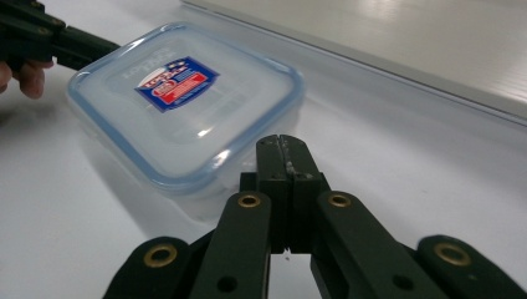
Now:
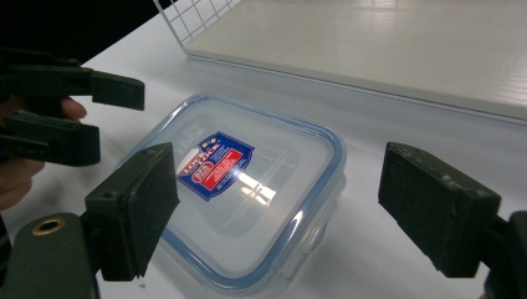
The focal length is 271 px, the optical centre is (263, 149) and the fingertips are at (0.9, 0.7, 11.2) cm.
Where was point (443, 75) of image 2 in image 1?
[442, 61]
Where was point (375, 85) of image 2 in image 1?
[373, 60]
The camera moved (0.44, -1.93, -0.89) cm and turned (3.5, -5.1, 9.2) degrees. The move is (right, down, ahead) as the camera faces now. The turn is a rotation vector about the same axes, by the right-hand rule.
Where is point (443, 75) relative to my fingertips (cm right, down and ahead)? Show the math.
In image 1: (442, 61)
Lens distortion: small
Corrected for the turn = (442, 61) rotated by (-3.5, 5.1, -9.2) degrees = (458, 44)
Parallax in y = 44 - 75 = -31 px
Pixels from centre = 44 - 149 = -105 px
Depth = (focal length × move down - pixels from centre × move ahead) / parallax = (271 × (-1.93) - (-105) × (-0.89)) / (-31) = (-523.03 - 93.45) / (-31) = -616.48 / (-31) = 19.9 cm
Right of the camera ≈ 13.4 cm
Down from the camera ≈ -5.5 cm
Offset = (right, down, depth) - fingertips = (13.4, -5.5, 19.9) - (0.9, 0.7, 11.2) = (12.5, -6.2, 8.7) cm
Would closing now pinch that exact spot? no
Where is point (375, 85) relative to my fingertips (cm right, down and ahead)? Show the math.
In image 1: (373, 60)
Lens distortion: small
Corrected for the turn = (373, 60) rotated by (-3.5, 5.1, -9.2) degrees = (385, 56)
Parallax in y = 56 - 85 = -29 px
Pixels from centre = 56 - 149 = -93 px
Depth = (focal length × move down - pixels from centre × move ahead) / parallax = (271 × (-1.93) - (-93) × (-0.89)) / (-29) = (-523.03 - 82.77) / (-29) = -605.8 / (-29) = 20.9 cm
Right of the camera ≈ 8.8 cm
Down from the camera ≈ -4.9 cm
Offset = (right, down, depth) - fingertips = (8.8, -4.9, 20.9) - (0.9, 0.7, 11.2) = (7.9, -5.6, 9.7) cm
Would closing now pinch that exact spot? no
